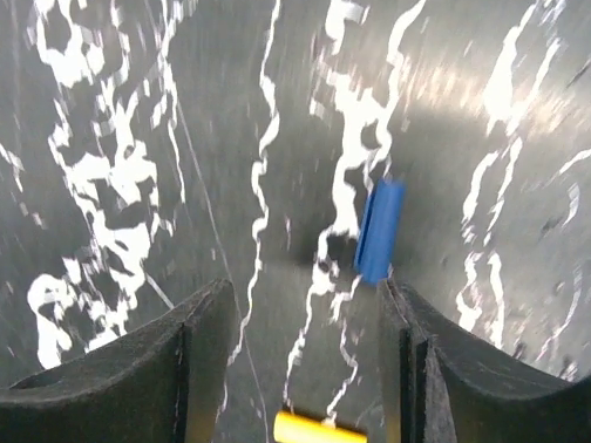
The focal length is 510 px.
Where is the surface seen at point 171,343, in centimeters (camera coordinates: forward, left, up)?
(9.7, 2.3, -2.3)

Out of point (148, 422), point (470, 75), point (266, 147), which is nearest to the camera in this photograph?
point (148, 422)

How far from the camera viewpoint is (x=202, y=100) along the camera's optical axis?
0.218 m

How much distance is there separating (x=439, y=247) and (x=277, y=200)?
2.79 inches

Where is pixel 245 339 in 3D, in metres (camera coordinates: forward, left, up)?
(0.233, 0.022, -0.054)

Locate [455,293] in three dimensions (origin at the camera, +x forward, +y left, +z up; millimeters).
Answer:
(210, -68, -30)

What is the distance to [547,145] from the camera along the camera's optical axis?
7.58 inches

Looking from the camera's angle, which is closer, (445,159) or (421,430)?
(421,430)

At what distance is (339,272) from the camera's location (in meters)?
0.219

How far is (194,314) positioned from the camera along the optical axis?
4.49 inches

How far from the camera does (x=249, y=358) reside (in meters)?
0.234

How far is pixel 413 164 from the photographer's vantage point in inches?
8.05

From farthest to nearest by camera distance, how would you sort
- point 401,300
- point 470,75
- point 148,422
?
point 470,75 → point 401,300 → point 148,422

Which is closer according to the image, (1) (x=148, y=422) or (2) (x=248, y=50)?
(1) (x=148, y=422)

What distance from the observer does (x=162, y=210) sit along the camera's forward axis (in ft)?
0.757

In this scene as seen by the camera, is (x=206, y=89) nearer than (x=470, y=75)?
No

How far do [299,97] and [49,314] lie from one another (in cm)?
15.9

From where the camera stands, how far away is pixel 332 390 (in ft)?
0.750

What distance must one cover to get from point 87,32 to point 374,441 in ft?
0.723

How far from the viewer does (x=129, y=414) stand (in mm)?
75

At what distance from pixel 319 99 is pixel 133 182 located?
0.298 ft

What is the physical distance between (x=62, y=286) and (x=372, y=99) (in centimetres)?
16.8

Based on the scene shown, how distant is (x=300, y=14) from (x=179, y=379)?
156mm
